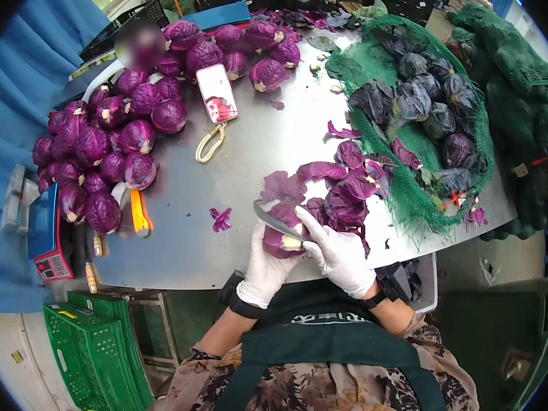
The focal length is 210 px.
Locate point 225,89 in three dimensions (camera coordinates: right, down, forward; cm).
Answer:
(-12.4, -29.6, 46.9)

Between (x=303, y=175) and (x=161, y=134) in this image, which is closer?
(x=303, y=175)

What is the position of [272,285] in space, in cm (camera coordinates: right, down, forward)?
(-0.3, 12.5, 31.4)

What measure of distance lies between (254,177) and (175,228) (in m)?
0.222

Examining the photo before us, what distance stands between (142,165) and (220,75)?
0.295 m

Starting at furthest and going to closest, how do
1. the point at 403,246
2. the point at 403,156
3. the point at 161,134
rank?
the point at 161,134 > the point at 403,156 > the point at 403,246

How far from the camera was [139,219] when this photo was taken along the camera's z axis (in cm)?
44.2

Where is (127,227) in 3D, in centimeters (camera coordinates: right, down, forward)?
(-39.1, 5.7, 45.9)

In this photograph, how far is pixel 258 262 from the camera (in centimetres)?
30.8

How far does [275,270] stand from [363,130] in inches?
14.85

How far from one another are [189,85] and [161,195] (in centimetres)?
39.2

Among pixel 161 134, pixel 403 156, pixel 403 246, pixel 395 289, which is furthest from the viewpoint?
pixel 161 134

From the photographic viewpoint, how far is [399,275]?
267 mm

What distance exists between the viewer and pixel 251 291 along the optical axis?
303 mm

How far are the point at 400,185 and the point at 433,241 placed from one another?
0.179m

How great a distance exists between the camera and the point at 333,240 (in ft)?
0.948

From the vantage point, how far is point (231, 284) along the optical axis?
332 mm

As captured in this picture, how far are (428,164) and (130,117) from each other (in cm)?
83.2

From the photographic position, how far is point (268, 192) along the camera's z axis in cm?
45.3

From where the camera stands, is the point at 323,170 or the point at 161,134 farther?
the point at 161,134

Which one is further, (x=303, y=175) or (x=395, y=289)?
(x=303, y=175)

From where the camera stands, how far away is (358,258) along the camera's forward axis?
0.988 ft

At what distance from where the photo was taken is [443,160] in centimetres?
45.6
